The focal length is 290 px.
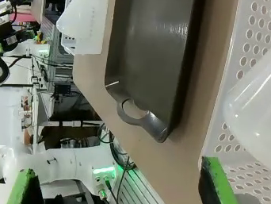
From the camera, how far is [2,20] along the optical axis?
76.0 centimetres

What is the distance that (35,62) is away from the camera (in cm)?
256.3

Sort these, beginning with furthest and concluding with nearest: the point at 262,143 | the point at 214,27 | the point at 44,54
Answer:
the point at 44,54
the point at 214,27
the point at 262,143

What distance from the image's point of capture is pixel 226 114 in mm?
237

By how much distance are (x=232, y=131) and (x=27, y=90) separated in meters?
2.837

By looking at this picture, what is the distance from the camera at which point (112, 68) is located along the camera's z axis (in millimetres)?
631

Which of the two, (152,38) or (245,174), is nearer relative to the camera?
(245,174)

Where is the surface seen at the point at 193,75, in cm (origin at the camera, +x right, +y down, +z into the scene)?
(8.3, -3.7, 40.0)

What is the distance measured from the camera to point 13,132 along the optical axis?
2521mm

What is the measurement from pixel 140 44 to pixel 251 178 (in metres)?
0.360

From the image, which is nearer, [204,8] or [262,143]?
[262,143]

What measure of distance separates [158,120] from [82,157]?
1.790ft

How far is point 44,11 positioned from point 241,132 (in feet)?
7.443

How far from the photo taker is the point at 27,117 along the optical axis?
2616mm

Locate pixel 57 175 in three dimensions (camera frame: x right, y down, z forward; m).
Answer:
(-0.258, 0.247, 0.913)

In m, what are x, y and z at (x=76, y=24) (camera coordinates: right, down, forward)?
(-0.167, -0.224, 0.793)

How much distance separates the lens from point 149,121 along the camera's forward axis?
1.587 feet

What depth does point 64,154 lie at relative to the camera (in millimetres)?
935

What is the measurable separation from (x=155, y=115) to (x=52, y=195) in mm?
3443

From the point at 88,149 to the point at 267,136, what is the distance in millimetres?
842

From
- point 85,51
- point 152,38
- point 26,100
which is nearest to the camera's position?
point 152,38

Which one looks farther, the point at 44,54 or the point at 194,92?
the point at 44,54

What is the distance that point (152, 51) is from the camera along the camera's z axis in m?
0.502
